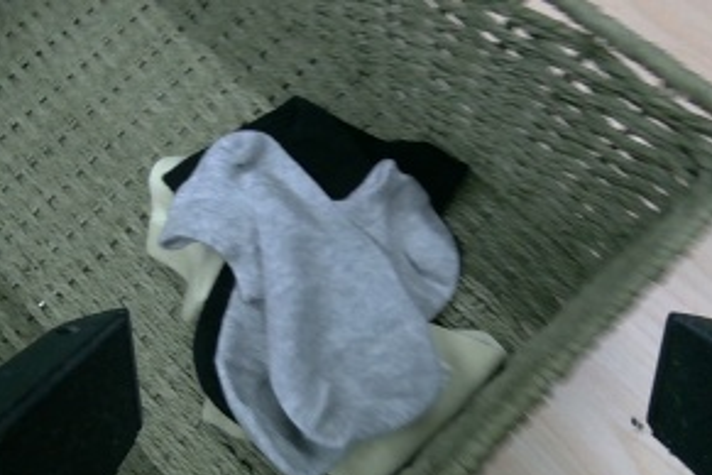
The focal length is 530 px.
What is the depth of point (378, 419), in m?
0.199
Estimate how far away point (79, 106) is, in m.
0.299
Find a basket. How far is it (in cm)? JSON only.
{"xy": [11, 104], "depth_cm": 30.4}
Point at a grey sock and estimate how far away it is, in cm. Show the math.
Pixel: (331, 373)
Endpoints: (231, 136), (401, 425)
Apparent size = √((401 − 231)² + (425 − 136)²) = 335 px
True size ≈ 13.6 cm
Depth = focal length × true size / apparent size = 530 × 13.6 / 335 = 21.5 cm
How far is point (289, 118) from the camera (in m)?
0.254
